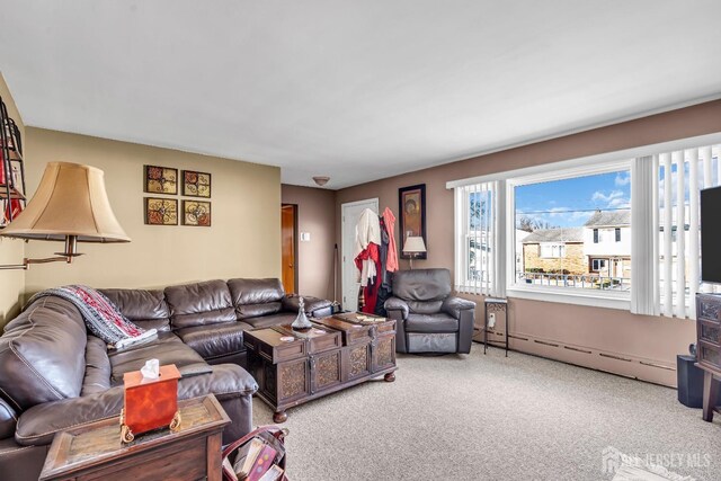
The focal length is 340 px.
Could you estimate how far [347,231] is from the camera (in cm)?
660

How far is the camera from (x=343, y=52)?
2.06m

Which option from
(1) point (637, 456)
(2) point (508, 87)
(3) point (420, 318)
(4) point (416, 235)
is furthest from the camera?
(4) point (416, 235)

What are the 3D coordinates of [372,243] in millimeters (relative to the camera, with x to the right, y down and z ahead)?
(164, 47, 4758)

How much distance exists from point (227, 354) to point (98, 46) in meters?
2.51

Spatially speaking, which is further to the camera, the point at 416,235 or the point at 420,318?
the point at 416,235

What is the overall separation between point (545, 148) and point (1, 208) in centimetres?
467

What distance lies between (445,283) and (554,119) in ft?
7.35

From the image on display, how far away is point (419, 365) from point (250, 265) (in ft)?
8.51

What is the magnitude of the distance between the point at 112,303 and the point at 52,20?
234 centimetres

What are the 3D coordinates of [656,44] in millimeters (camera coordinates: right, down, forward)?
(1711, -1134, 1987)

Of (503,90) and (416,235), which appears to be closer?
(503,90)

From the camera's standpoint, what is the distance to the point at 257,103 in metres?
2.79

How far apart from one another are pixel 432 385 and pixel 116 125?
3806mm

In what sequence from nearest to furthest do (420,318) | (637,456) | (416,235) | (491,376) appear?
(637,456) < (491,376) < (420,318) < (416,235)

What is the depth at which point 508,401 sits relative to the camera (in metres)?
2.73

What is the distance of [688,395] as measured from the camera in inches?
102

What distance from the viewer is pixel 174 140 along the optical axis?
147 inches

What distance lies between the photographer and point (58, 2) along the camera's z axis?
1.63 meters

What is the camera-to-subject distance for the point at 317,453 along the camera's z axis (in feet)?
6.81

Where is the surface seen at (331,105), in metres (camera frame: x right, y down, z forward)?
(-0.24, -1.12, 2.84)

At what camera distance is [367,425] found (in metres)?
2.38
